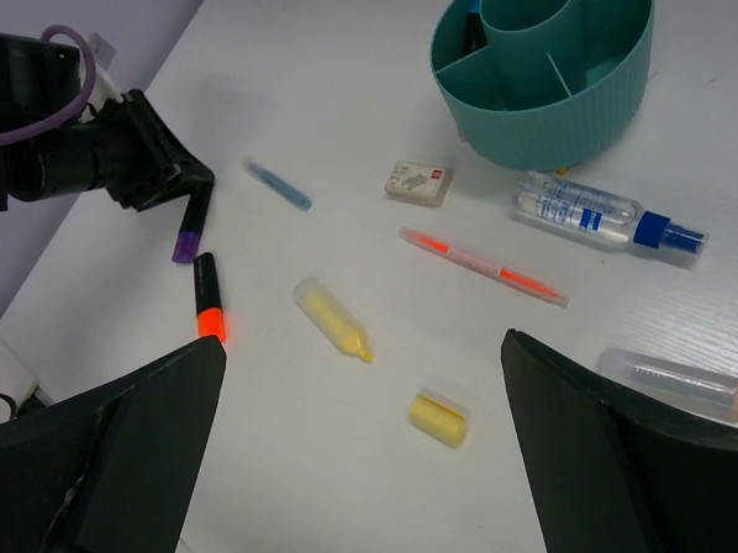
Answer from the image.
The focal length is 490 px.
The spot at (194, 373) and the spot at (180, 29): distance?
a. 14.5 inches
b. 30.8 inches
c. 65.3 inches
b
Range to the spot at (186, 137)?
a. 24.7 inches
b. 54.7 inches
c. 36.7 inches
a
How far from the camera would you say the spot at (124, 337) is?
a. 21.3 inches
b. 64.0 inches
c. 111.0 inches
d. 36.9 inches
a
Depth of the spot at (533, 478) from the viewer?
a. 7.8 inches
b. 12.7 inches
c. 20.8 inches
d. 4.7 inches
d
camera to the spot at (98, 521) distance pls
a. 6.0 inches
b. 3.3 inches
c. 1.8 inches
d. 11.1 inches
b
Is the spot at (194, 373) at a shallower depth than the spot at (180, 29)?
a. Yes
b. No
a
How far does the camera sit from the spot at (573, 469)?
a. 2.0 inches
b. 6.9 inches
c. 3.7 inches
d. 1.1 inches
c
